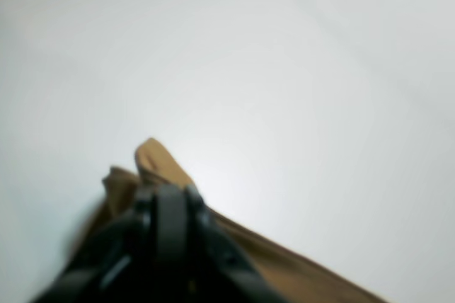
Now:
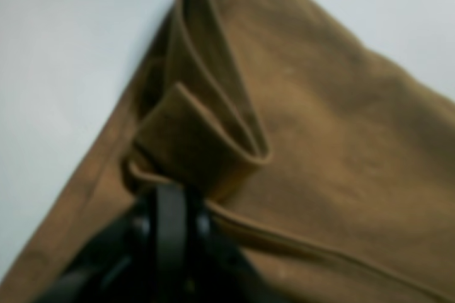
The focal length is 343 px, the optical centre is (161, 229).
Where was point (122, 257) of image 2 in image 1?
on the gripper
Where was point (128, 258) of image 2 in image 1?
on the gripper
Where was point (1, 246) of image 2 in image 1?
out of view
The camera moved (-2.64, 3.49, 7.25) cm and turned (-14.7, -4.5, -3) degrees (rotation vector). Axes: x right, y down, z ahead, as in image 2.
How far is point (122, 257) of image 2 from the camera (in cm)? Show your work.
Match in image 1: it moves with the camera, so can't triangulate
Depth by eye ≈ 8.8 cm
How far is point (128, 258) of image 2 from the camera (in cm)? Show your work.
Match in image 1: it moves with the camera, so can't triangulate
Depth by eye ≈ 9.0 cm
